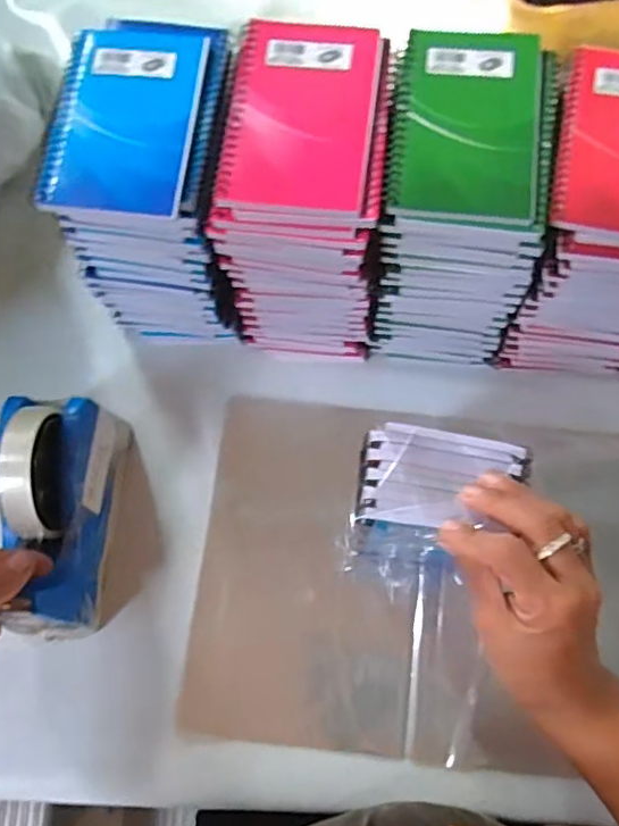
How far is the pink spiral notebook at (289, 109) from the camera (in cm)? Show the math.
Opposite edges: (316, 25), (289, 216)
True size: about 11.2 cm
Size in pixels = sqrt((316 - 289)^2 + (216 - 25)^2) = 193 px
Focal length: about 650 px
Depth = focal length * true size / size in pixels = 650 * 11.2 / 193 = 37.7 cm
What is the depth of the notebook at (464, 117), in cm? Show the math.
Opposite edges: (464, 32), (464, 220)
True size: about 10.9 cm
Size in pixels = 220 - 32 = 188 px
Depth = focal length * true size / size in pixels = 650 * 10.9 / 188 = 37.7 cm
